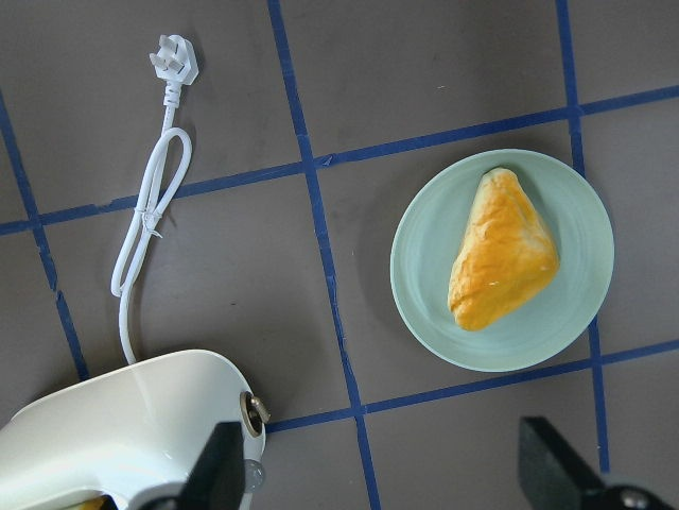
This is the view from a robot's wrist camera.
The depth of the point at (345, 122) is 43.0 cm.
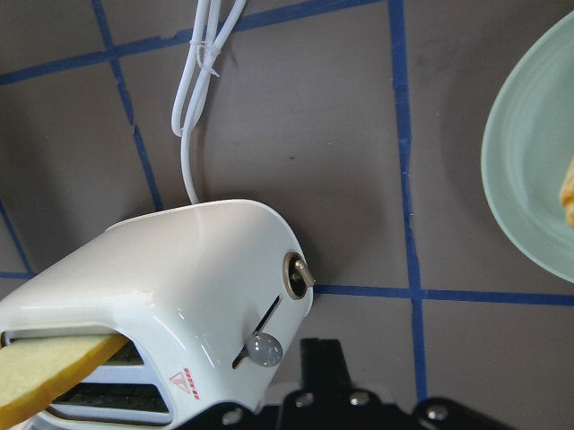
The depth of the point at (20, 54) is 40.3 cm.
